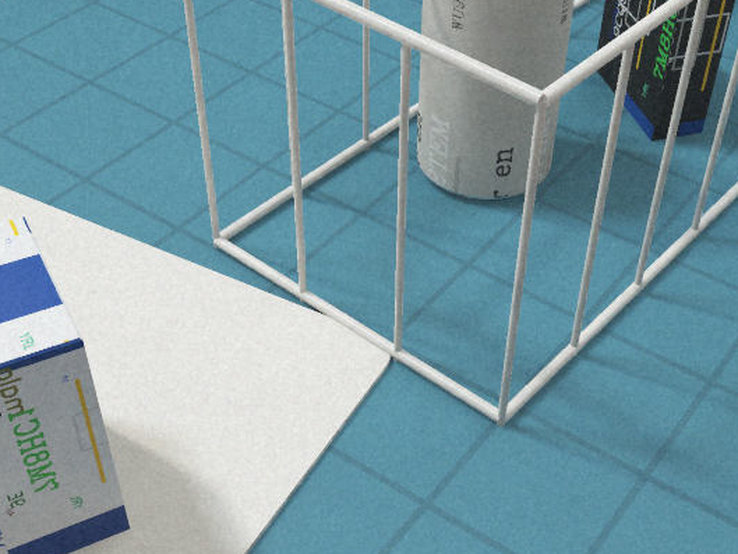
Query: How far is the box at (660, 55) from me, looking through this camera? Give it in millimeters. Answer in a sentence.
Result: From the lens, the box at (660, 55) is about 548 mm away.
Query: How far is point (385, 6) from me, looking through this camera? Give it in millimeters. Answer in a sentence.
Result: From the lens, point (385, 6) is about 671 mm away.
Query: How far is the can at (501, 23) from me, looking through this camera? Give it in millimeters. Answer in a sentence.
Result: From the lens, the can at (501, 23) is about 469 mm away.
